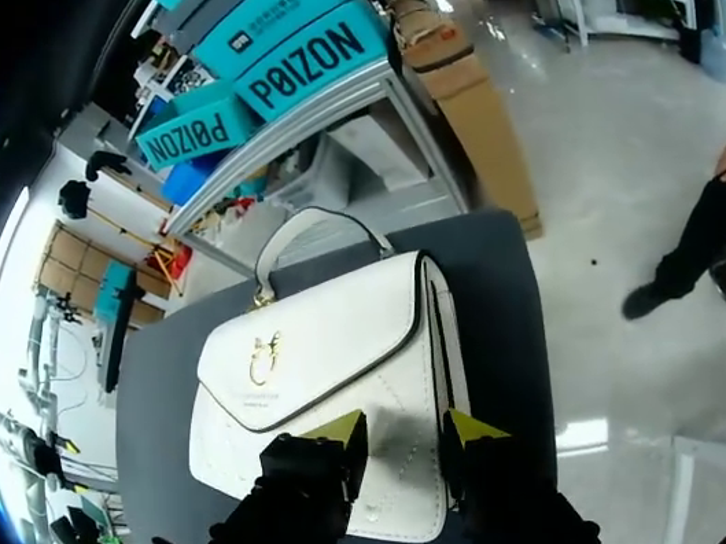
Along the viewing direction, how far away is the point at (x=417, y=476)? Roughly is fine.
About 10 centimeters.
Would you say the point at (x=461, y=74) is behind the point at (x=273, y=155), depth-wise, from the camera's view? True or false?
False.
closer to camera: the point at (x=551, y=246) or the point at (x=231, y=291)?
The point at (x=231, y=291).
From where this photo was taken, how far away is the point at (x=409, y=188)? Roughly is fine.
About 117 centimeters.
